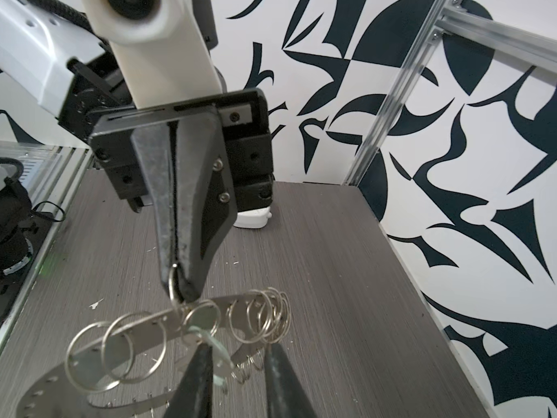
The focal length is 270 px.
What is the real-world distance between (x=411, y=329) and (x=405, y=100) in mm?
489

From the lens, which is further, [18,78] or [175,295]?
[18,78]

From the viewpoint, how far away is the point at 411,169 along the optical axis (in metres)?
0.69

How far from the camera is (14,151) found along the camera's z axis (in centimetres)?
55.5

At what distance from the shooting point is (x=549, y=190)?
0.46 meters

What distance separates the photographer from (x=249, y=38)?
56.4 cm

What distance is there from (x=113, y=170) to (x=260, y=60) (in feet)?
1.77

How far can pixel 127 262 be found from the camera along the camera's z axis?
0.46 meters

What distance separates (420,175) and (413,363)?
36.5cm

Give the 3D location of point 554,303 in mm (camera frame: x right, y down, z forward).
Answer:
(383, 123, 449)

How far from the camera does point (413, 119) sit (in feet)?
2.25

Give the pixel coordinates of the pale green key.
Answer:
[217, 350]

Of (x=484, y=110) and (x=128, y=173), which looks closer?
(x=128, y=173)

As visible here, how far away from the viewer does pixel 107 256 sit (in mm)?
460

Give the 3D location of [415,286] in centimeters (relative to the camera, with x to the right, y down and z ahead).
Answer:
(28.9, 15.6, 64.5)

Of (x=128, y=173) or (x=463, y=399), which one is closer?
(x=128, y=173)

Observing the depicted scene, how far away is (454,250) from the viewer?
1.917ft

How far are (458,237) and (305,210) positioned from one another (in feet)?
1.00
